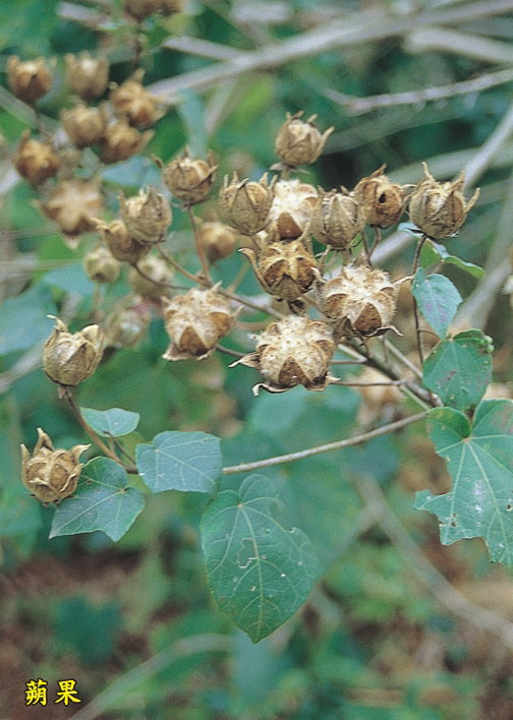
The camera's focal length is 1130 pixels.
Prompt: The large green leaf @ (255,558) width? Tell me briefly.
Response: The large green leaf @ (255,558): about 1.1 inches.

Prompt: Before I go further, how long is the brown seed capsule @ (292,355)? Answer in a sentence.
Response: I'd guess 1.0 inches.

Prompt: How far into the scene is the brown seed capsule @ (292,355), counting from the camera? Tell me briefly.
Response: Maybe 11.0 inches.

